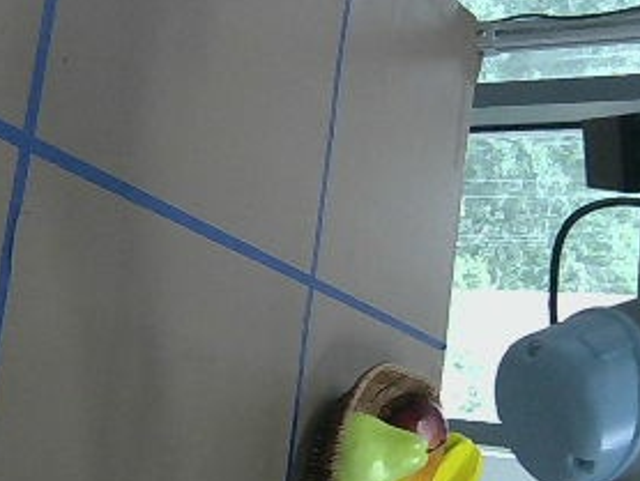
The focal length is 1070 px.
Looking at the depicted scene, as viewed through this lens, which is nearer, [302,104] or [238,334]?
[238,334]

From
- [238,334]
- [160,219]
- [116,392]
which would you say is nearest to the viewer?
[116,392]

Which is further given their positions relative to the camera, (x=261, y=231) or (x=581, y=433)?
(x=261, y=231)

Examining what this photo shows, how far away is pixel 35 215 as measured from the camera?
1.958 feet

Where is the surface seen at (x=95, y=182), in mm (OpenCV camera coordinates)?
(-138, -36, 649)

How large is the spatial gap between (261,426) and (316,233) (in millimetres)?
185

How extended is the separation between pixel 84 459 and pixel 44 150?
19.1 centimetres

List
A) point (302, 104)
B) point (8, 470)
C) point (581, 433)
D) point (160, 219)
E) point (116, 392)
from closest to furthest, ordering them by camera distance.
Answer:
point (581, 433)
point (8, 470)
point (116, 392)
point (160, 219)
point (302, 104)

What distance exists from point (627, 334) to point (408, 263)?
2.199 ft

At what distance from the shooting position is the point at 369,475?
3.010ft

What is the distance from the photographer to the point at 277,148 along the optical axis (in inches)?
34.38

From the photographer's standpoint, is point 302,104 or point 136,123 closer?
point 136,123

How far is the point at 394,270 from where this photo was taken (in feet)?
3.711

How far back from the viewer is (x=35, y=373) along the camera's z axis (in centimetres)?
59.9

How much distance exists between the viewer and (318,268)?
3.134ft

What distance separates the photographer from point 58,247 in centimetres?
61.7

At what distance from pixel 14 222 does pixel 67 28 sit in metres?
0.123

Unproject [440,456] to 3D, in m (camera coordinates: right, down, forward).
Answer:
(0.122, 0.220, 1.092)

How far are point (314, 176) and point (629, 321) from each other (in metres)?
0.468

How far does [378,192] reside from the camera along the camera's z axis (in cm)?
107.6

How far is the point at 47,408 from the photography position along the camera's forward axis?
2.002 ft

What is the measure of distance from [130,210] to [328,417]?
369 millimetres

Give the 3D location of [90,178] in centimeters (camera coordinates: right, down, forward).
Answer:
(-13.9, -3.8, 64.4)
